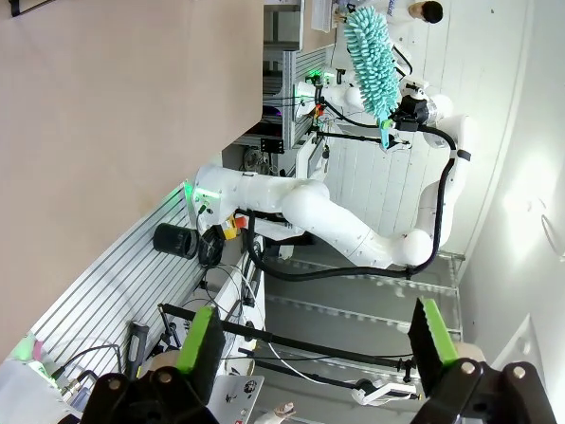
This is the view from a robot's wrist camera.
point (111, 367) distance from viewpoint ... 70.5 centimeters
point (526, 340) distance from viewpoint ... 191.5 centimeters
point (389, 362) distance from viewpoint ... 62.6 centimeters
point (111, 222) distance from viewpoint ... 52.2 centimeters
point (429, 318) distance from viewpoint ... 10.9 centimeters
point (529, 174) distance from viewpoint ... 238.7 centimeters
